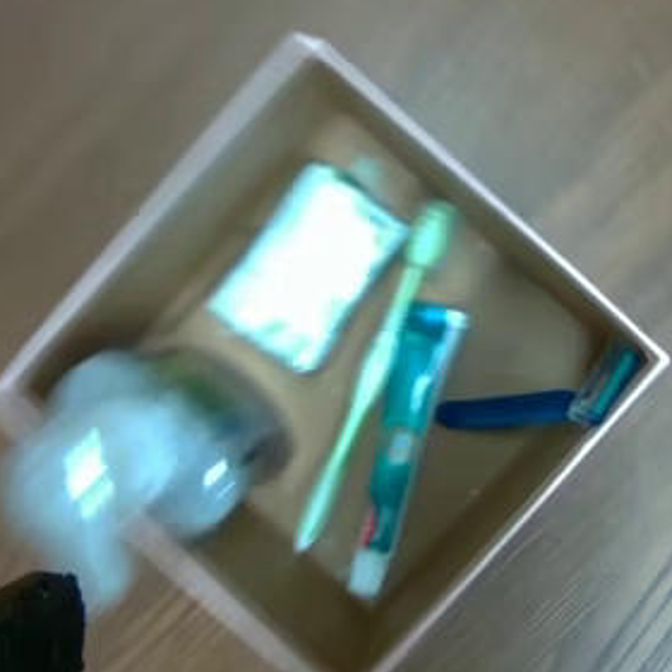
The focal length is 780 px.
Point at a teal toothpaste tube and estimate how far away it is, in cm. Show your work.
Location: (433, 325)
Endpoints: (350, 589), (441, 306)
Apparent size = sqrt((441 - 350)**2 + (589 - 306)**2) = 297 px
Physical size ~ 14.7 cm
Depth = focal length * physical size / apparent size = 780 * 14.7 / 297 = 38.6 cm
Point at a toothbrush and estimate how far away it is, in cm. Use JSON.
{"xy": [433, 224], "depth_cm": 38.6}
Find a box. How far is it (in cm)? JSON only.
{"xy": [310, 111], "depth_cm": 35.3}
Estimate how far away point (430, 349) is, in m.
0.382
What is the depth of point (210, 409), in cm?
32.2
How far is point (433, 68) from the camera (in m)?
0.397
